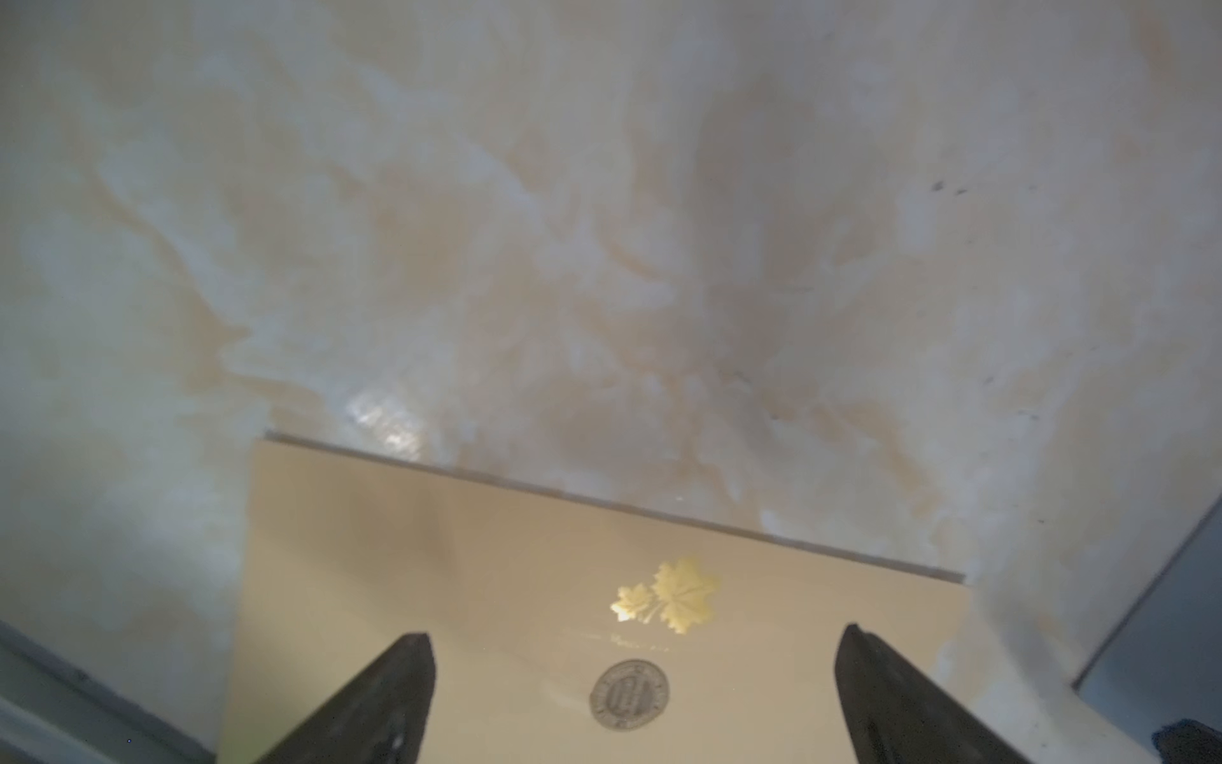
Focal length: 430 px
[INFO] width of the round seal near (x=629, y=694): 0.026 meters
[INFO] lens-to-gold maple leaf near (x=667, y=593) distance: 0.131 meters
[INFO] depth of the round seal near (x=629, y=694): 0.136 meters
